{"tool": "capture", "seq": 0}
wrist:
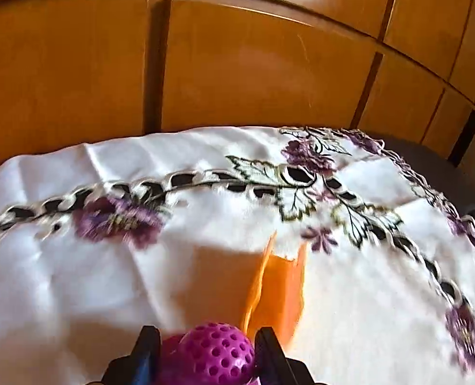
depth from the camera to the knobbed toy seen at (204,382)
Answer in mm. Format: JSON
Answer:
{"answer_mm": 78}
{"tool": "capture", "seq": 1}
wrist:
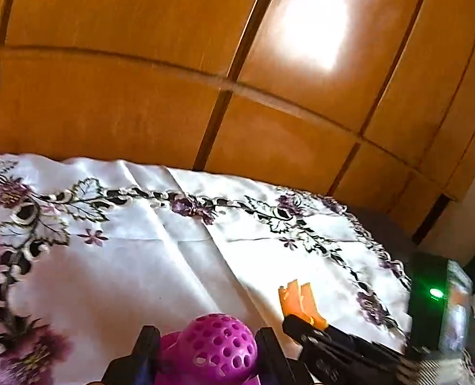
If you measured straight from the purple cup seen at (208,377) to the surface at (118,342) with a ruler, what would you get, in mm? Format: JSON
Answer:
{"answer_mm": 129}
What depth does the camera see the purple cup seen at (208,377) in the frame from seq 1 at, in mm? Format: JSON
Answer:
{"answer_mm": 80}
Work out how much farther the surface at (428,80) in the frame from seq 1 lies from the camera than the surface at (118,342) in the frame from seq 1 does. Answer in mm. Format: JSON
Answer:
{"answer_mm": 528}
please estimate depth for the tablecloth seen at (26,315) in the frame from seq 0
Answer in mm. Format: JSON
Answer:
{"answer_mm": 110}
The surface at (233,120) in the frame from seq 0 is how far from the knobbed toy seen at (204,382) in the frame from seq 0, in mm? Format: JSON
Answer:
{"answer_mm": 361}
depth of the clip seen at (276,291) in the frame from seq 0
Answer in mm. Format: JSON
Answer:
{"answer_mm": 149}
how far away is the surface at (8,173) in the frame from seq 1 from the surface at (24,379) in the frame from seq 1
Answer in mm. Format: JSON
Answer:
{"answer_mm": 276}
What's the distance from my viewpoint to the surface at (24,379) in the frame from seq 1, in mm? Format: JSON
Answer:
{"answer_mm": 119}
